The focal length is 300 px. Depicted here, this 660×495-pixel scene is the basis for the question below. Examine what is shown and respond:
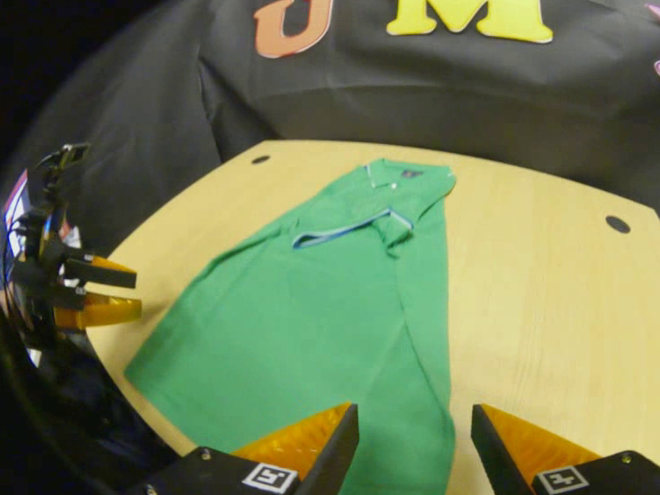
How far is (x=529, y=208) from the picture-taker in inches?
14.99

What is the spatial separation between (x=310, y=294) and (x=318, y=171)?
37.1cm

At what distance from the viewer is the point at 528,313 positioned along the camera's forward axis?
0.783ft

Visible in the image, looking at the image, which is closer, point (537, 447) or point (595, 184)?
point (537, 447)

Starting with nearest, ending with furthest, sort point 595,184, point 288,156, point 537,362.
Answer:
1. point 537,362
2. point 595,184
3. point 288,156

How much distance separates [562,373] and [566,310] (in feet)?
0.284

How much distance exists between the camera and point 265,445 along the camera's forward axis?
91 millimetres

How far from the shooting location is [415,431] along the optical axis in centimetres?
18.1

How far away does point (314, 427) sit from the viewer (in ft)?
0.360

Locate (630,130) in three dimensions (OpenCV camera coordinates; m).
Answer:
(0.536, -0.304, 0.285)

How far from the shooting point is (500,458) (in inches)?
2.63

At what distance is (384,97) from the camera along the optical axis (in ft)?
1.973

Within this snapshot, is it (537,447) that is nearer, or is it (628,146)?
(537,447)

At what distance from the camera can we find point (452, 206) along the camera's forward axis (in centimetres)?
41.6

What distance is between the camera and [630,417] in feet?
0.346

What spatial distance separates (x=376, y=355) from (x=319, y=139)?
72.0cm

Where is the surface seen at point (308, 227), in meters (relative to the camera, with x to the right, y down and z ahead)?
(-0.033, -0.034, 0.425)

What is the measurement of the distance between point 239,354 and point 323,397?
11.2 centimetres

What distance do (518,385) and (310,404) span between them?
0.190 m

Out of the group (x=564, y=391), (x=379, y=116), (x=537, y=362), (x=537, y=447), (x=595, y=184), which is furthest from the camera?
(x=379, y=116)

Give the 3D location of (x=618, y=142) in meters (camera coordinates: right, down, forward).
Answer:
(0.531, -0.278, 0.323)

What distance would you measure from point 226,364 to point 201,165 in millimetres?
908

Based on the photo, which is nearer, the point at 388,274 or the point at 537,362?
the point at 537,362
